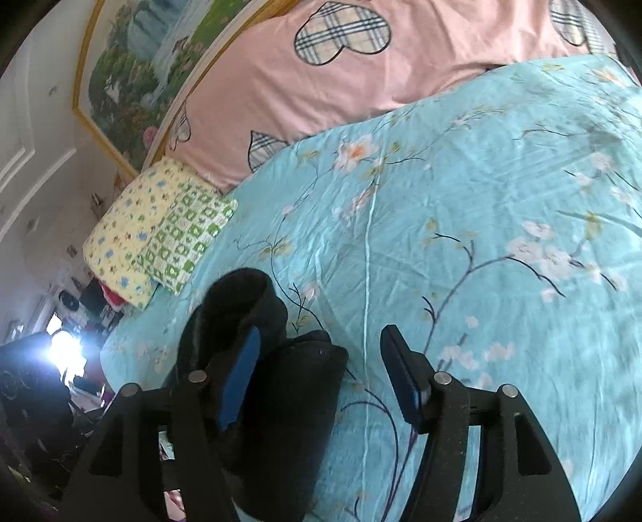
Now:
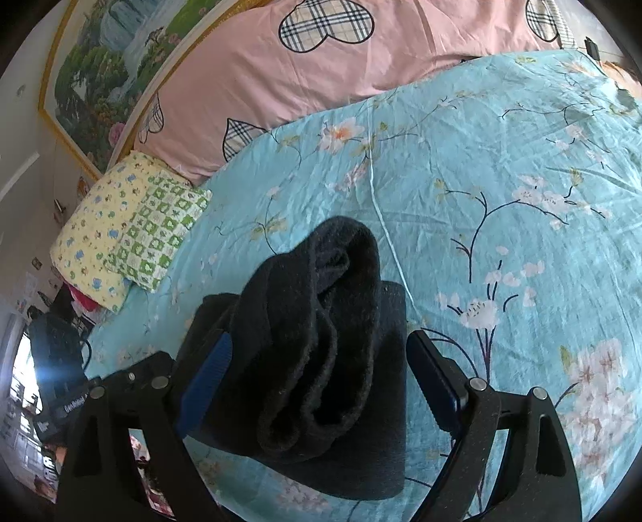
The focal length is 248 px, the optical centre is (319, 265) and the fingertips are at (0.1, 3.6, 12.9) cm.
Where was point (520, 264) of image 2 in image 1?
[486, 344]
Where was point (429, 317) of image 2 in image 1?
[374, 381]
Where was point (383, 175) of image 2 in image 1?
[382, 206]
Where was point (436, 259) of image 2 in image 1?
[401, 318]
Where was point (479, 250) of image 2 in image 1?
[446, 317]
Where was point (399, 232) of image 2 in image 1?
[378, 278]
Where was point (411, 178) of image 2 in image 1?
[405, 214]
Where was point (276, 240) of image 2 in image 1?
[279, 264]
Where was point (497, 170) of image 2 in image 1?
[498, 212]
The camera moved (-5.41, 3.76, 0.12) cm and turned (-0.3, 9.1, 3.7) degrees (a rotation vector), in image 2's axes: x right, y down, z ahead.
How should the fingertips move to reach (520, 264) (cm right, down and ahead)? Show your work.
In image 1: (486, 344)
Lens distortion: too large to triangulate
Depth ≈ 12.1 cm
Right of the camera ≈ 13.1 cm
Down from the camera ≈ -0.1 cm
From the fingertips = (right, down, depth) - fingertips = (13.1, -0.1, 12.1) - (0.1, 3.6, 12.9) = (13.0, -3.7, -0.8) cm
If I closed now, would that point be between the fingertips? no
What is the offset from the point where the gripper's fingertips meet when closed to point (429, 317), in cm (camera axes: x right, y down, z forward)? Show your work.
In image 1: (374, 381)
Lens distortion: noticeable, but triangulation still works here
With the camera's turn undone = (374, 381) rotated by (0.3, -9.1, -3.7) degrees = (341, 374)
Disparity in x = 341 - 429 = -88 px
Pixels from centre = 341 - 319 = 22 px
Depth = (focal length × move right - pixels from centre × move ahead) / disparity = (248 × (-5.41) - 22 × 0.12) / (-88) = (-1341.68 - 2.64) / (-88) = -1344.32 / (-88) = 15.3 cm
Right of the camera ≈ 7.4 cm
Down from the camera ≈ 3.5 cm
From the fingertips = (right, down, depth) - fingertips = (7.4, 3.5, 15.3) - (0.1, 3.6, 12.9) = (7.3, -0.1, 2.4) cm
If I closed now, would that point be between the fingertips? no
